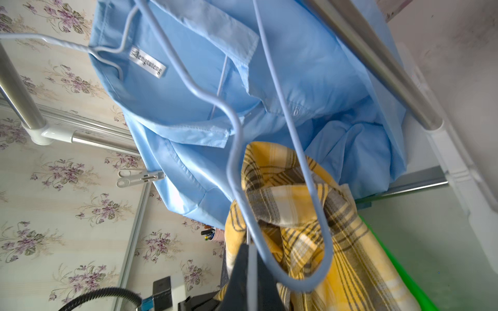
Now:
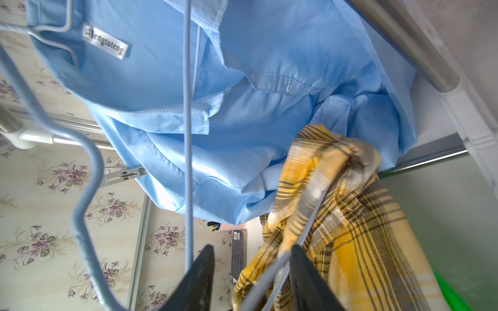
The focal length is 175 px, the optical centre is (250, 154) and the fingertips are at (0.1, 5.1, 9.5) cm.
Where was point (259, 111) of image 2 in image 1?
[267, 131]
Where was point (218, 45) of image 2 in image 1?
[246, 78]
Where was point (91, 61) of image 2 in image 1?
[132, 76]
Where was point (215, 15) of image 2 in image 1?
[247, 54]
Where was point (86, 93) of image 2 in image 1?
[130, 106]
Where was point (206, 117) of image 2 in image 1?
[227, 135]
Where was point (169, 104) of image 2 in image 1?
[196, 120]
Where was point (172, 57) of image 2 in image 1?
[200, 79]
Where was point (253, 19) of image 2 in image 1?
[272, 54]
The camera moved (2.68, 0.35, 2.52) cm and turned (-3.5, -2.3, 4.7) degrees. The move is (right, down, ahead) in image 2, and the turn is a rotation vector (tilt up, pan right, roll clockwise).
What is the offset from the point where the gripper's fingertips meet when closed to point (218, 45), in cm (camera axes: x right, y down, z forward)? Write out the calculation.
In image 1: (246, 78)
Lens distortion: small
Corrected for the turn = (246, 78) rotated by (3.5, 2.3, -4.7) degrees = (246, 65)
Parallax in x = 246 - 218 = 28 px
Pixels from centre = 246 - 250 = -4 px
Depth = (focal length × move right - pixels from centre × move ahead) / parallax = (175 × 2.68 - (-4) × 2.52) / 28 = (469 - (-10.08)) / 28 = 479.08 / 28 = 17.1 cm
Right of the camera ≈ -3.1 cm
Down from the camera ≈ -9.9 cm
From the fingertips = (right, down, depth) - fingertips = (-3.1, -9.9, 17.1) - (0.1, 5.1, 9.5) = (-3.2, -15.0, 7.6) cm
Would closing now pinch that exact spot? no
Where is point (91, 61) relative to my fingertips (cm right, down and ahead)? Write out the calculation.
In image 1: (132, 76)
Lens distortion: small
Corrected for the turn = (132, 76) rotated by (3.5, 2.3, -4.7) degrees = (133, 75)
Parallax in x = 133 - 91 = 42 px
Pixels from centre = 133 - 250 = -117 px
Depth = (focal length × move right - pixels from centre × move ahead) / parallax = (175 × 2.68 - (-117) × 2.52) / 42 = (469 - (-294.84)) / 42 = 763.84 / 42 = 18.2 cm
Right of the camera ≈ -16.7 cm
Down from the camera ≈ -9.1 cm
From the fingertips = (right, down, depth) - fingertips = (-16.7, -9.1, 18.2) - (0.1, 5.1, 9.5) = (-16.8, -14.2, 8.7) cm
Would closing now pinch that exact spot? no
